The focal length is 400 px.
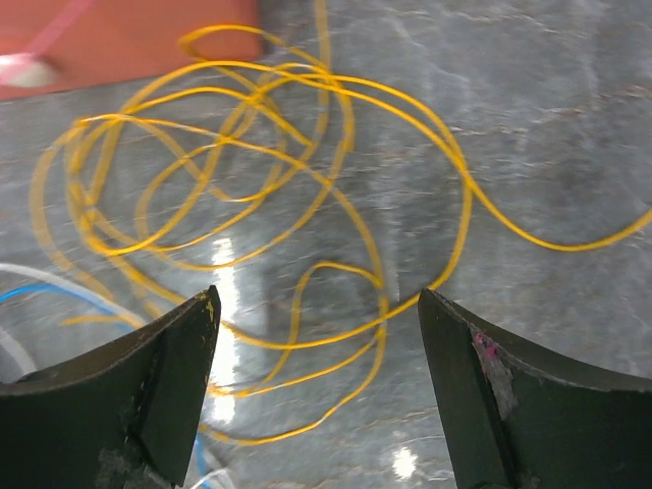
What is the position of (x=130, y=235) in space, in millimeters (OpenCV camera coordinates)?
(-93, -5, 190)

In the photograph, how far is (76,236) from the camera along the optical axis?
0.631 ft

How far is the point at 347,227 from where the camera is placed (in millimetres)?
182

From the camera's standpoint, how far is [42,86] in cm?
16.4

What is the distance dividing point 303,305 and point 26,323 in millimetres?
139

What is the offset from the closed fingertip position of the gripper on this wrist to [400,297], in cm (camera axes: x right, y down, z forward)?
(3.7, 0.3, 3.2)

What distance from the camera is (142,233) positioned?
0.189 meters

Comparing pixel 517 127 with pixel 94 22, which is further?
pixel 517 127

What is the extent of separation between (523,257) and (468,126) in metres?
0.063

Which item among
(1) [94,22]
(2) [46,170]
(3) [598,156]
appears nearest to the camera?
(1) [94,22]

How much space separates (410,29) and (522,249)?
0.110m

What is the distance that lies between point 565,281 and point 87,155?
0.753 ft

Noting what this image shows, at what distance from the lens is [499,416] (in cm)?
8.4

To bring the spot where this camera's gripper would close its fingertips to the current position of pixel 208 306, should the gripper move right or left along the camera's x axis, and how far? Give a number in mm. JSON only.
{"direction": "left", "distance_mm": 37}

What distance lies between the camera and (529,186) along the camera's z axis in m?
0.174

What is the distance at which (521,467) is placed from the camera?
0.076 m

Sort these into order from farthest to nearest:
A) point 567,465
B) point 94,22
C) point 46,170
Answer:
point 46,170, point 94,22, point 567,465

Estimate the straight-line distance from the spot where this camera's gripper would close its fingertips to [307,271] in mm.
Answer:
36

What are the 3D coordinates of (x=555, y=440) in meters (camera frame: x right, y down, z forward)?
(0.038, 0.032, 0.064)

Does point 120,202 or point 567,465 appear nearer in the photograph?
point 567,465

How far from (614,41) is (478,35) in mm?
57

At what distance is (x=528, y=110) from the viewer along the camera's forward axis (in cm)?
17.3

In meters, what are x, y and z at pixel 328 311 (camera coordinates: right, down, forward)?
(0.002, 0.030, 0.184)

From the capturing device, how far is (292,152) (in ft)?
0.597

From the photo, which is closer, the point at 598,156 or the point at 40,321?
the point at 598,156

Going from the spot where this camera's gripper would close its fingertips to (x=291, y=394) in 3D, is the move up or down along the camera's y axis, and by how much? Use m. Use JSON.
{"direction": "down", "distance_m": 0.049}

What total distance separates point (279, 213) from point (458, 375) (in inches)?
4.22
